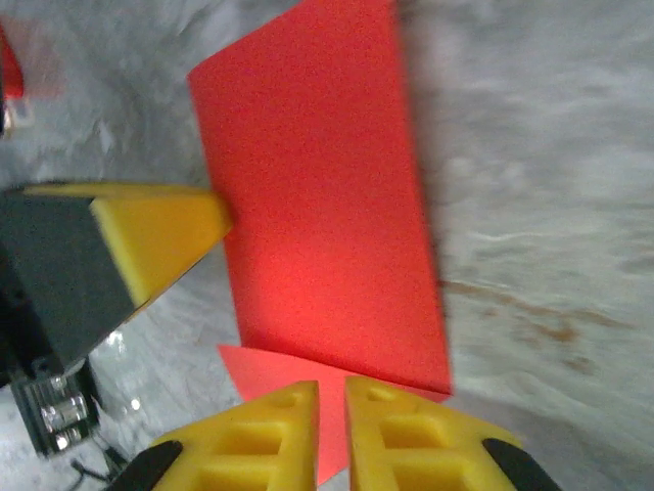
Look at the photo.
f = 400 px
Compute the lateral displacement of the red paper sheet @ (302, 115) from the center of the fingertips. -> left: 0.8 centimetres
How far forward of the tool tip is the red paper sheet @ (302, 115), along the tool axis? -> around 4.8 centimetres
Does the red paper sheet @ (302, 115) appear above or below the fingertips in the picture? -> above
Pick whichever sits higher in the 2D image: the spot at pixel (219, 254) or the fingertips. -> the spot at pixel (219, 254)
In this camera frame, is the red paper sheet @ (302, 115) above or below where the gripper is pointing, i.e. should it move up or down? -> up
